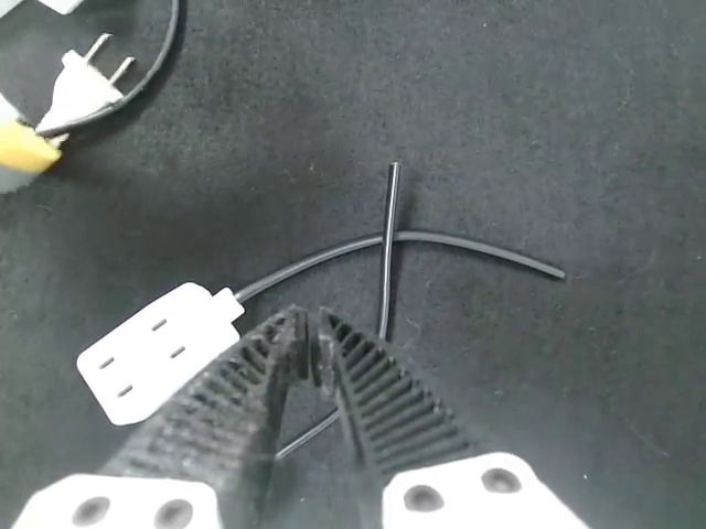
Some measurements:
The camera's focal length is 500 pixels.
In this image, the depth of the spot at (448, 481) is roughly 7.7 centimetres.
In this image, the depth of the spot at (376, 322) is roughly 18.8 centimetres.
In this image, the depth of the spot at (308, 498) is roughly 18.0 centimetres.
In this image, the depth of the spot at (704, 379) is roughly 17.8 centimetres.
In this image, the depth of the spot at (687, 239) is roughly 18.6 centimetres.
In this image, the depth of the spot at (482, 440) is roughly 8.6 centimetres.
